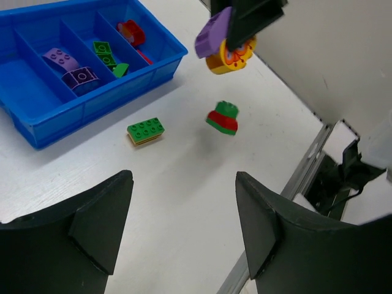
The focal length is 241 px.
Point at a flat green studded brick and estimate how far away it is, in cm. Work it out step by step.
Location: (146, 130)
Edges: (129, 136), (162, 126)
Apparent size = sqrt((162 - 129)**2 + (136 - 126)**2) = 34 px
Real size ~ 6.7 cm
Distance from the camera = focal length * real size / apparent size = 241 * 6.7 / 34 = 47.5 cm
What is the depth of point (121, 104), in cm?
47.6
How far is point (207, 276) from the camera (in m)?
0.40
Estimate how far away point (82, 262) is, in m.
0.08
